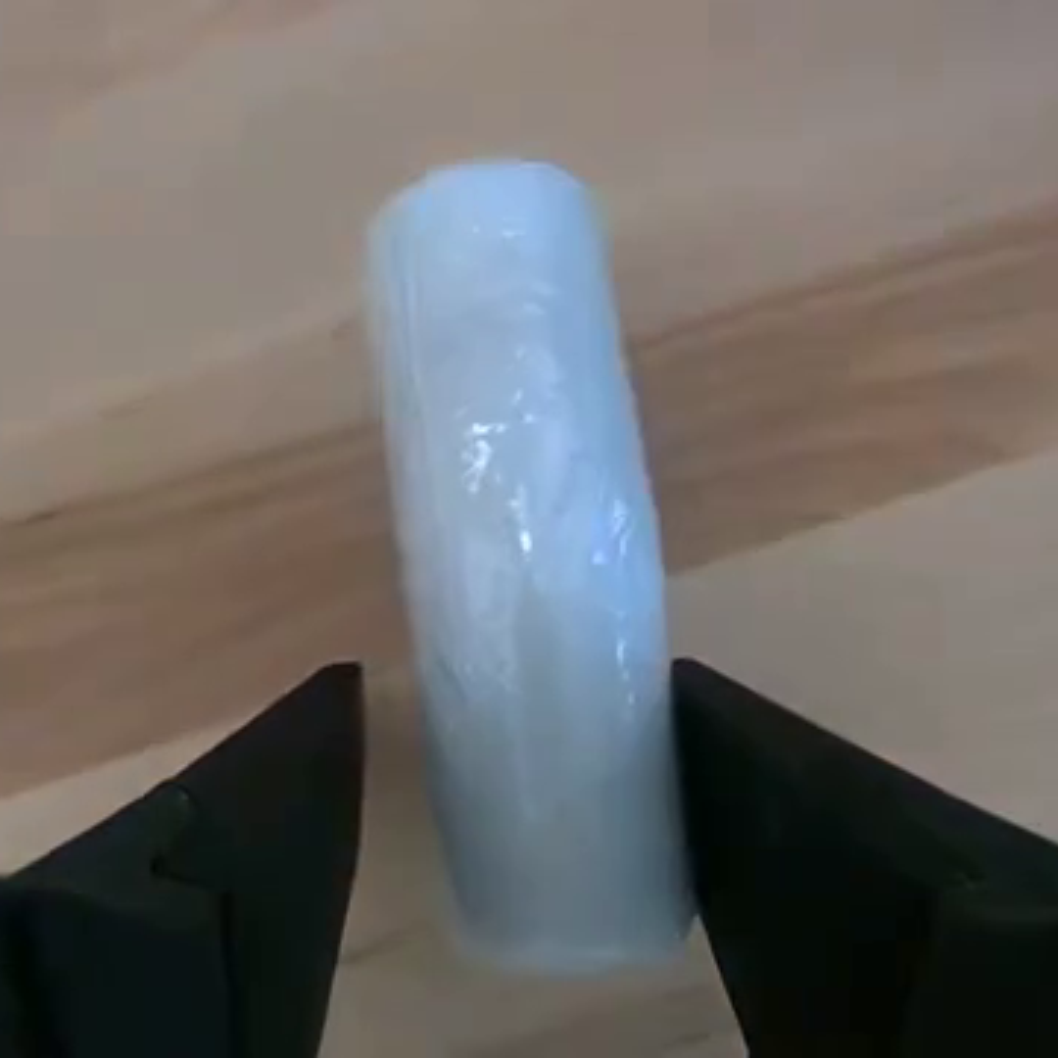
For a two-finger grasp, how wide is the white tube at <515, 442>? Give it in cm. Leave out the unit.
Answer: 2.7
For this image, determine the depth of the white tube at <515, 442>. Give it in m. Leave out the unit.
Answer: 0.095
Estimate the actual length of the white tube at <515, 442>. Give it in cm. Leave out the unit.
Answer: 8.3
